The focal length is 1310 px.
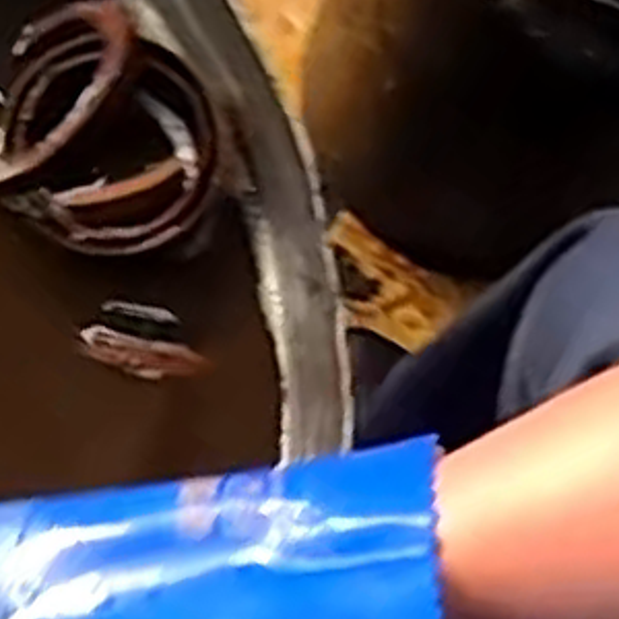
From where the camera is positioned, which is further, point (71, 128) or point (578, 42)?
point (578, 42)

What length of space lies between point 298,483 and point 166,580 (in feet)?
0.146

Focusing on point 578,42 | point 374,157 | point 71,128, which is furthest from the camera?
point 374,157

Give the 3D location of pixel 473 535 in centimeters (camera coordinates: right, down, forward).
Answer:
(4.0, 5.6, 32.7)

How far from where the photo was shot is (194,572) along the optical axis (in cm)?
32.8

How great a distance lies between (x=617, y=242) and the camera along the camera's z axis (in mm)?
429

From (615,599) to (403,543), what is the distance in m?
0.052

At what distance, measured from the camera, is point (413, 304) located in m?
0.814

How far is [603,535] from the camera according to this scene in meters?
0.322

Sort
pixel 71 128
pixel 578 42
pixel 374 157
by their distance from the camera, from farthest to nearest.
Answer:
pixel 374 157
pixel 578 42
pixel 71 128

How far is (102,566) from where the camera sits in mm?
332

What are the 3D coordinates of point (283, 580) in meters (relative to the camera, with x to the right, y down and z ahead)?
(-0.006, 0.067, 0.320)

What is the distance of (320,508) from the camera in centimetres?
33.9

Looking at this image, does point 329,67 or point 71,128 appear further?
point 329,67

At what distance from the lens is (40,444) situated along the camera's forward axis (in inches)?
18.86

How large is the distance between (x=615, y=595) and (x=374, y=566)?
0.192 feet

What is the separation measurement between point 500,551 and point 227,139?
24.3 centimetres

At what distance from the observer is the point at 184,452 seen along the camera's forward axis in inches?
19.36

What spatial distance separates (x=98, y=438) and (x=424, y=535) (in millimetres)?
190

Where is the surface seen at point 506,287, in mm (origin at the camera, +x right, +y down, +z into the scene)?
(72, -8, 494)

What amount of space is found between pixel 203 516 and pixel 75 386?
0.163 metres

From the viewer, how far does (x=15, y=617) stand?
0.327m
